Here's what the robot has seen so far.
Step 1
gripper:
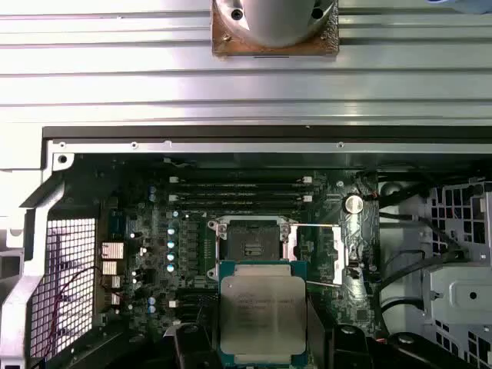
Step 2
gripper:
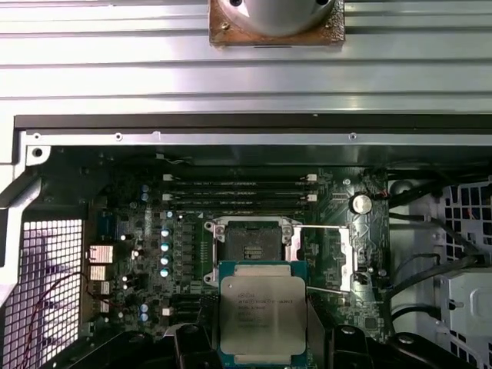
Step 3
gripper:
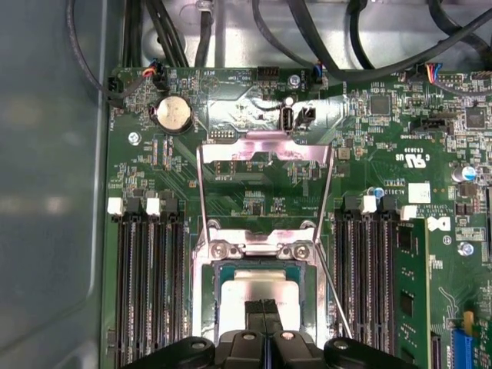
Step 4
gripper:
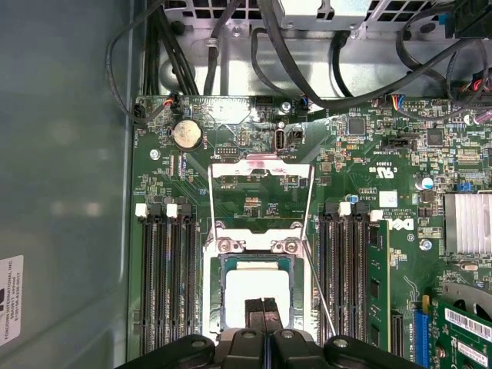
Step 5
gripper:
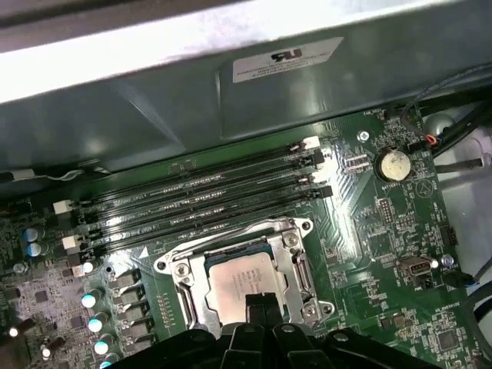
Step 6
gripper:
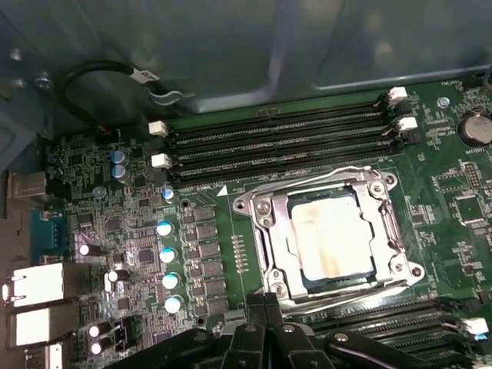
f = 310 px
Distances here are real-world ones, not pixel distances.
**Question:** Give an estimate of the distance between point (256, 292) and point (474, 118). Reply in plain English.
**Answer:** The segment joining point (256, 292) and point (474, 118) has a length of 177 mm.

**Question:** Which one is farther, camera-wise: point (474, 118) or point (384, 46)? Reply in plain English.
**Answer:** Ranking point (474, 118) and point (384, 46) by depth, the farther comes out as point (474, 118).

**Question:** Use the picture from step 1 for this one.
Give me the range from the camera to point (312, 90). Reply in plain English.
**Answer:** Point (312, 90) sits 376 mm from the camera.

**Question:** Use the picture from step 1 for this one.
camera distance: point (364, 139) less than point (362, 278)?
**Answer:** yes

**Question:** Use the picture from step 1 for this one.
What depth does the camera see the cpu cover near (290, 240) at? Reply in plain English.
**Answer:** The camera is separated from the cpu cover near (290, 240) by 339 mm.

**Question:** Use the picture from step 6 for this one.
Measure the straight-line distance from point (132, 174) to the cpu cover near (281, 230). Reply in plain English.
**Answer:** The straight-line distance between point (132, 174) and the cpu cover near (281, 230) is 96 mm.

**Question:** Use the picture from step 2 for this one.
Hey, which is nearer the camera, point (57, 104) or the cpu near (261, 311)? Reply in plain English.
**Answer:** Comparing point (57, 104) and the cpu near (261, 311), the smaller distance from the camera belongs to the cpu near (261, 311).

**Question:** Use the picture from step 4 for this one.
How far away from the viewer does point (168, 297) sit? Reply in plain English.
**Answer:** The depth of point (168, 297) is 212 mm.

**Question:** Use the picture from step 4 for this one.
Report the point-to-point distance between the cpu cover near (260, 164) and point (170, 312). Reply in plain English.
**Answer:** Measured point to point, the cpu cover near (260, 164) and point (170, 312) are 122 mm apart.

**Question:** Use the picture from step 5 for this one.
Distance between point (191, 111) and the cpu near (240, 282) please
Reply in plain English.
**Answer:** The distance separating point (191, 111) and the cpu near (240, 282) is roughly 114 mm.

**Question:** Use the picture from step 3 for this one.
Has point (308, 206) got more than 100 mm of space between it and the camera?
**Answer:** yes

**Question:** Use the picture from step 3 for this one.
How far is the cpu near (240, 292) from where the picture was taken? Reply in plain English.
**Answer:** The depth of the cpu near (240, 292) is 167 mm.

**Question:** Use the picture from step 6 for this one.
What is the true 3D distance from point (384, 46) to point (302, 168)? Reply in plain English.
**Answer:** From point (384, 46) to point (302, 168) it is 80 mm.

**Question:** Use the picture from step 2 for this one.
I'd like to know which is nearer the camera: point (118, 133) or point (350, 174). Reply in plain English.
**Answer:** Weighing point (118, 133) against point (350, 174) for camera distance, the nearer is point (118, 133).

